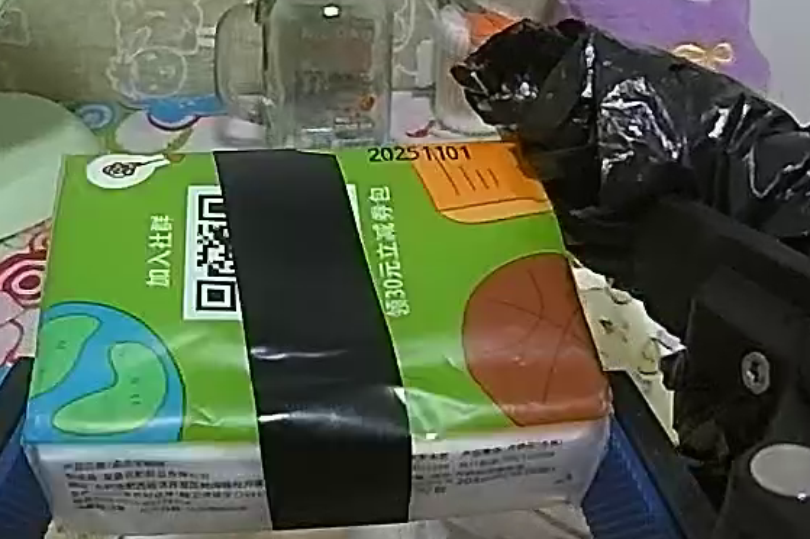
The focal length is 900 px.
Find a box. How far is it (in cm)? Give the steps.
Pixel: (271, 335)
Edge pixels: (36, 348), (586, 327)
Apparent size = sqrt((586 - 36)^2 + (348 - 327)^2) = 550 px
Actual size ≈ 6.9 cm
Distance from the camera = focal length * actual size / apparent size = 900 * 6.9 / 550 = 11.3 cm
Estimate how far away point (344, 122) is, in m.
0.501
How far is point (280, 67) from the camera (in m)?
0.492
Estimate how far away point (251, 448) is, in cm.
9.7
